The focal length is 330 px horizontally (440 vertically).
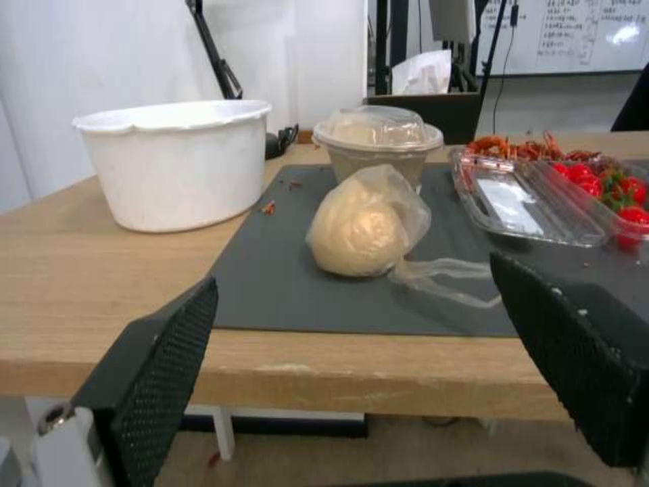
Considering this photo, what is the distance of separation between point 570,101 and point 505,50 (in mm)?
701

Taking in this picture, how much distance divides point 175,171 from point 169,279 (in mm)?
92

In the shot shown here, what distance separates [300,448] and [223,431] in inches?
9.69

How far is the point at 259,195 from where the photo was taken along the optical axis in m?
0.45

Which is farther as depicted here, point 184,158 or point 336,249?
point 184,158

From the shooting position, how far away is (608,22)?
2.24m

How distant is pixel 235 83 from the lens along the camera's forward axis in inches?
25.57

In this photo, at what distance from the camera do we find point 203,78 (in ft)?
2.57

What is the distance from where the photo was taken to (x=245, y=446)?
106.7 cm

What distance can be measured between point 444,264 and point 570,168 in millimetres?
244

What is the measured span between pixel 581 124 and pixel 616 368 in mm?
3294

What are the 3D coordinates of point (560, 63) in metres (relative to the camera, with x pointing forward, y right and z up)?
(2.330, 1.695, 0.973)

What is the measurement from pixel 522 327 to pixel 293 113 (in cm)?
72.7

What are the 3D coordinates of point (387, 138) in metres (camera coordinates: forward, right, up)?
(0.356, 0.069, 0.087)

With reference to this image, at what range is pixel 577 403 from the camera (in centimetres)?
7.9

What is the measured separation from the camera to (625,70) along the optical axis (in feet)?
7.65

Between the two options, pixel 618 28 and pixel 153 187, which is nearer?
pixel 153 187

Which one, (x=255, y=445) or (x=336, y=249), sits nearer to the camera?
(x=336, y=249)

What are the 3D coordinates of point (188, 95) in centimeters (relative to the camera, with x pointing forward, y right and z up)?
(79.6, -32.7, 27.3)

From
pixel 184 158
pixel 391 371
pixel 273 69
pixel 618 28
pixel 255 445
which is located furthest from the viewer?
pixel 618 28

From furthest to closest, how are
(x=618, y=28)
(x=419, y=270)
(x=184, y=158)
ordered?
(x=618, y=28) > (x=184, y=158) > (x=419, y=270)

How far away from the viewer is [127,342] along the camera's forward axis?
0.267 feet

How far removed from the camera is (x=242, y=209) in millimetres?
408
